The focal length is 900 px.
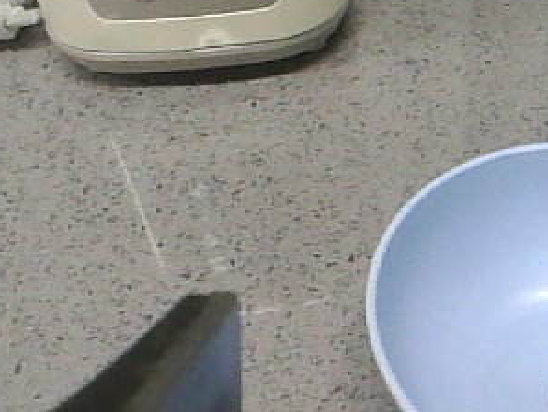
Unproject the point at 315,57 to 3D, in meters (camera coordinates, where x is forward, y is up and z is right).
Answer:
(0.453, 0.075, 0.020)

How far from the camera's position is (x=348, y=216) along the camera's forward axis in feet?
1.233

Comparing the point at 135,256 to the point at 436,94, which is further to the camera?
the point at 436,94

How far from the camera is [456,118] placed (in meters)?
0.408

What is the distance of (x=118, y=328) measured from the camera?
1.156ft

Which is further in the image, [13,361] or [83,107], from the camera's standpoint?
[83,107]

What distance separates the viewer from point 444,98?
0.418 metres

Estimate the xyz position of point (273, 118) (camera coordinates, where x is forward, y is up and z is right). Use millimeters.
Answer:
(425, 41, -1)

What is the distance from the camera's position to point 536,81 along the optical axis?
1.370ft

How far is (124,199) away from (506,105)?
17.7 cm

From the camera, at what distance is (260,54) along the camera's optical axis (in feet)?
1.409

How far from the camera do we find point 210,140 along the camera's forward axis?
0.419 m

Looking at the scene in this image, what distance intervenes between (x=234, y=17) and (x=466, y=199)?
0.155 metres

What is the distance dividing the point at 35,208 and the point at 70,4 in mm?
92

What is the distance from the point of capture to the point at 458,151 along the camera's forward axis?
0.393 meters

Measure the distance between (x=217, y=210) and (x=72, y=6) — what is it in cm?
11.6

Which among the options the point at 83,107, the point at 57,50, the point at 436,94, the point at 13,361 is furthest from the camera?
the point at 57,50

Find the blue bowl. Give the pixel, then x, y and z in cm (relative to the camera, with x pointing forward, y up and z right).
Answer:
[512,322], at (32.0, -4.2, 8.5)
